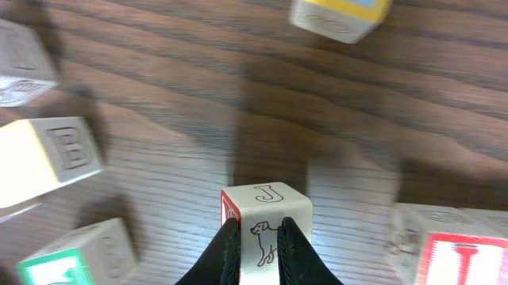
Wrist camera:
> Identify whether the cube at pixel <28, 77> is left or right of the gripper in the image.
left
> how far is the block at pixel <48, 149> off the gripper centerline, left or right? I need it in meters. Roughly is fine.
left 0.08m
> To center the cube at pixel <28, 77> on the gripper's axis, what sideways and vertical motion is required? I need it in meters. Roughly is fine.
left 0.10m, then up 0.05m
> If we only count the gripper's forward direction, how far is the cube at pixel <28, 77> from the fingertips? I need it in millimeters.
42mm
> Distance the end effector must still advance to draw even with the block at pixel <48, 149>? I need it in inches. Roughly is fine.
1in
